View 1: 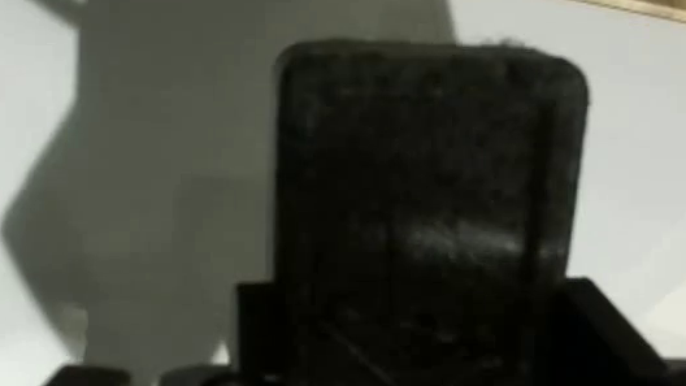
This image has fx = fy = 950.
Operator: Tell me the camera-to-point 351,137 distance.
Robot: 0.163 metres.
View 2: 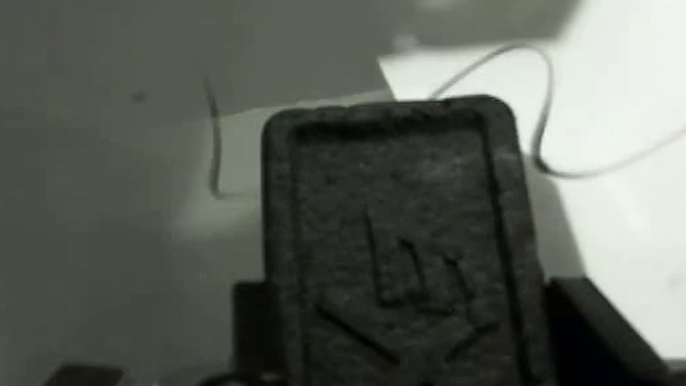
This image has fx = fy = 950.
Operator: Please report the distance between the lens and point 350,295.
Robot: 0.159 metres.
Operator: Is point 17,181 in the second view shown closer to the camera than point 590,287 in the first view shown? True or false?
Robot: False.
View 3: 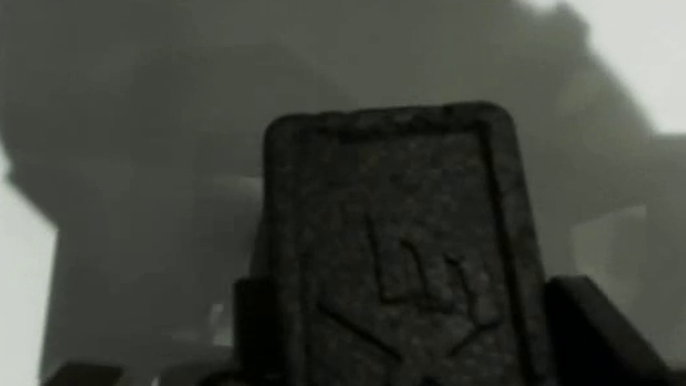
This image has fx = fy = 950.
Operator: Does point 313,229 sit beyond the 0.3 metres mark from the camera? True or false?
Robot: False.
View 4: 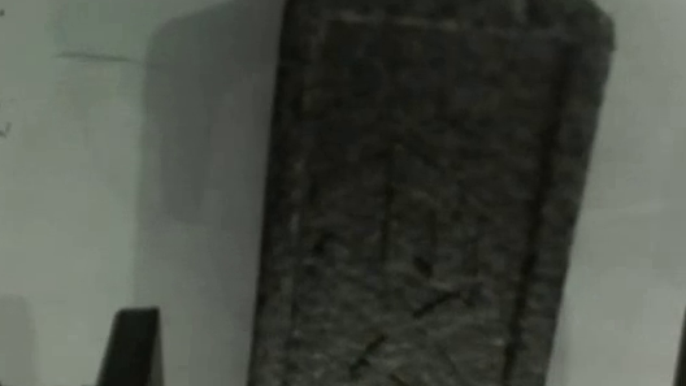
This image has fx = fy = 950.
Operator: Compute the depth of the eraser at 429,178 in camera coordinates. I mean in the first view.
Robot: 0.164 metres.
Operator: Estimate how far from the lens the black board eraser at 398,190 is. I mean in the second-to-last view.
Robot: 0.170 metres.
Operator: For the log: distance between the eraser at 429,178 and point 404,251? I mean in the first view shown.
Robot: 0.013 metres.
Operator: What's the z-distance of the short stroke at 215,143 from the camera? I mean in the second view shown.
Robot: 0.298 metres.
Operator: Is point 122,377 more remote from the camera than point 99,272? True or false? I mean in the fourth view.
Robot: False.
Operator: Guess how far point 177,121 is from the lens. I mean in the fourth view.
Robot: 0.183 metres.
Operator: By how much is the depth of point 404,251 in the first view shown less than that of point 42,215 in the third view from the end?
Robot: 0.116 metres.
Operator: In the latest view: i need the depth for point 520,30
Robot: 0.163 metres.
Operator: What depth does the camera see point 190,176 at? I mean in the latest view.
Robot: 0.185 metres.
